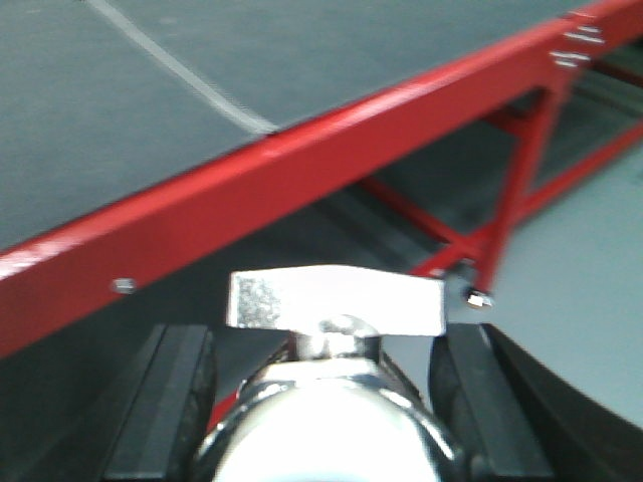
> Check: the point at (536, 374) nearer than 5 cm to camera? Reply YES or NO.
NO
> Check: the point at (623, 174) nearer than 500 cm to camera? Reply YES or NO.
YES
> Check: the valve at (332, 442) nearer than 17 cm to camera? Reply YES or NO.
YES
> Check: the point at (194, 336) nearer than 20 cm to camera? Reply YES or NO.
YES
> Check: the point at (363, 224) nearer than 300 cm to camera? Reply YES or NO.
YES
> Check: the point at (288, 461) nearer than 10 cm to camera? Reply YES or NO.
YES
